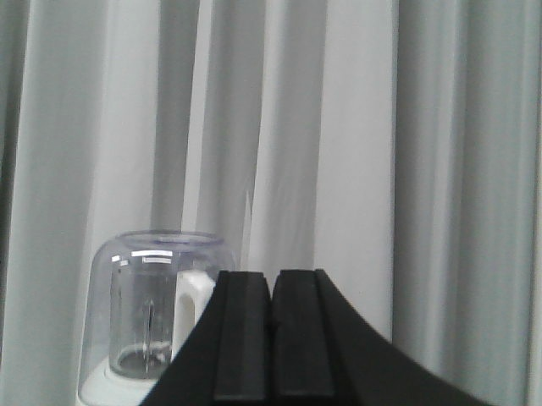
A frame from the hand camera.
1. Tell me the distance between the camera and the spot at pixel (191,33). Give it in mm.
695
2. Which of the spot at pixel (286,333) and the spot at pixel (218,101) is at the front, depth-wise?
spot at pixel (286,333)
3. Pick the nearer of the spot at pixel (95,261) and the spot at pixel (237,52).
spot at pixel (95,261)
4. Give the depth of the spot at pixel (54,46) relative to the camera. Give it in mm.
683
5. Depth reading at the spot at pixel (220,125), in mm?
701
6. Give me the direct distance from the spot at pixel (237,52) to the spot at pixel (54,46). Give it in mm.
295
